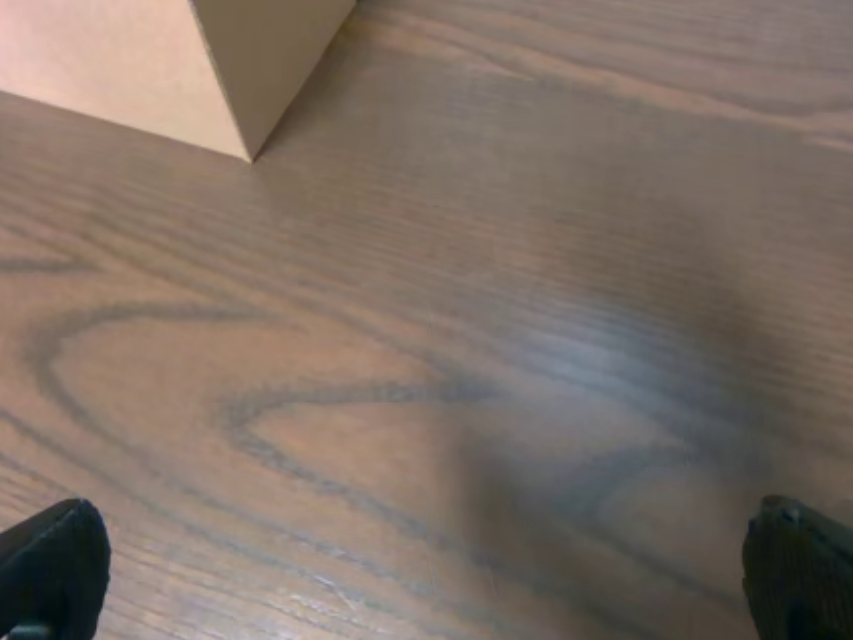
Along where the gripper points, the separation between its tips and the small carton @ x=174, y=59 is 23.1 cm.
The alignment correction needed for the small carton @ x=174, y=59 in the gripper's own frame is 10.9 cm to the left and 5.3 cm up.
